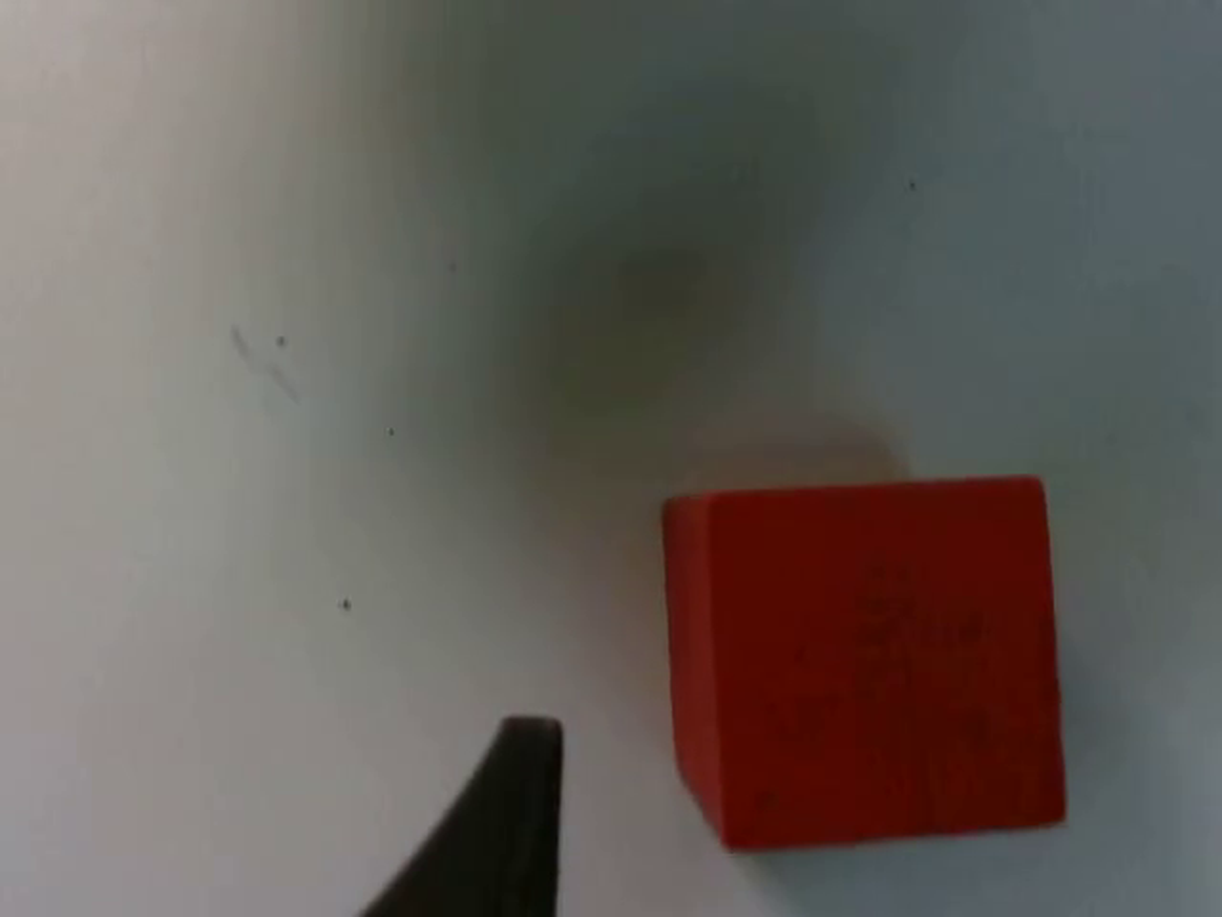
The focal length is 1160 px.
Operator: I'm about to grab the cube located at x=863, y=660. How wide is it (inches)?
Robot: 2.4in
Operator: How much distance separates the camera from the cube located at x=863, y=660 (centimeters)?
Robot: 16.2cm
